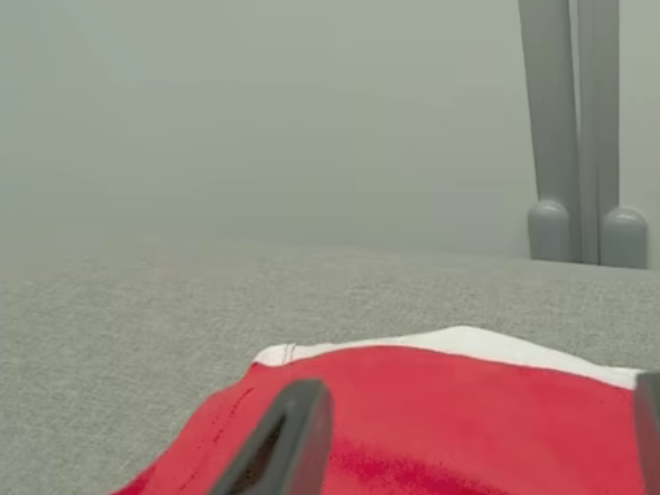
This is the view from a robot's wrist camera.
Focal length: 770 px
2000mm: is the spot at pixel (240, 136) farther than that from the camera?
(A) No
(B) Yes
A
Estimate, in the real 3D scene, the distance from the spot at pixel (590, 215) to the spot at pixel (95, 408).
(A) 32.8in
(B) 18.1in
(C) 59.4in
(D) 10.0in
B
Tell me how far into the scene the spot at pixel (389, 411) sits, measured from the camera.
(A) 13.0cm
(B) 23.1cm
B
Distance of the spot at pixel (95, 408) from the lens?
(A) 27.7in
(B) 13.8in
B
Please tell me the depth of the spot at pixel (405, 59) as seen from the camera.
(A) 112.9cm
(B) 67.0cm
B
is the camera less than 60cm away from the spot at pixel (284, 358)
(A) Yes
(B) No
A
